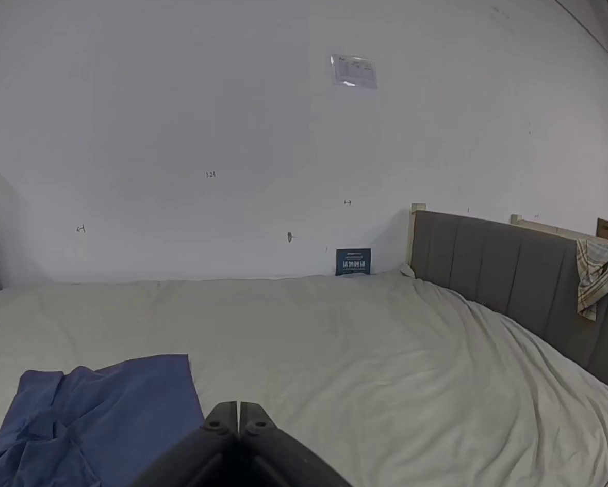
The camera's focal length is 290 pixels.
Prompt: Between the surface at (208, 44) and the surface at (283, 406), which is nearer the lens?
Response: the surface at (283, 406)

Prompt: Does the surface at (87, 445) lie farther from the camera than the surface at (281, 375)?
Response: no

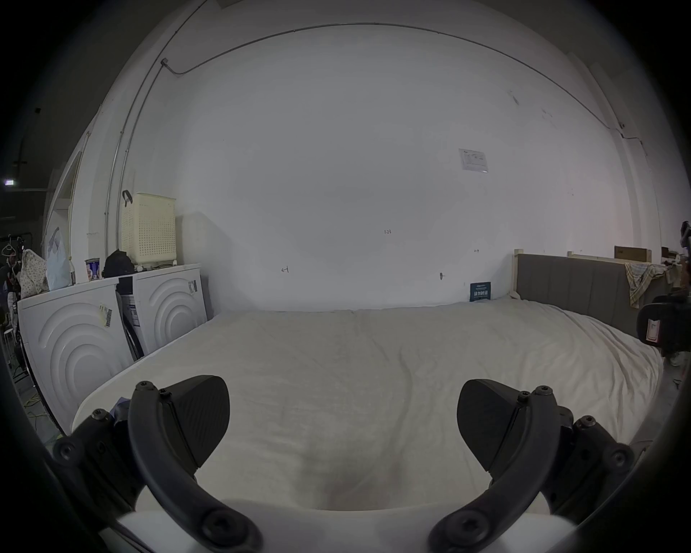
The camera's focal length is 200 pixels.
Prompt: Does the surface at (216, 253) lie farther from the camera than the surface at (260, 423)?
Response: yes

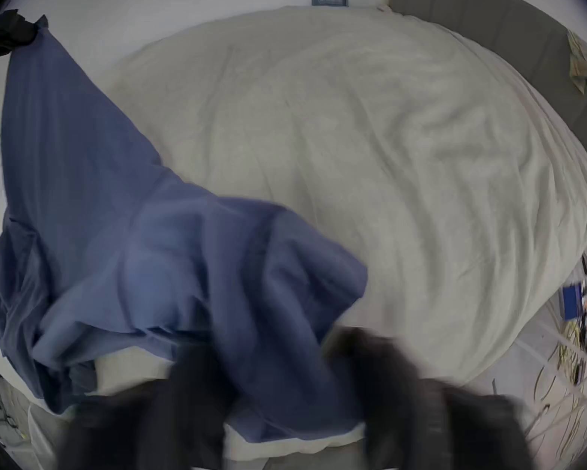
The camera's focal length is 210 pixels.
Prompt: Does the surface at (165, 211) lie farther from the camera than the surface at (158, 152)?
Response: no

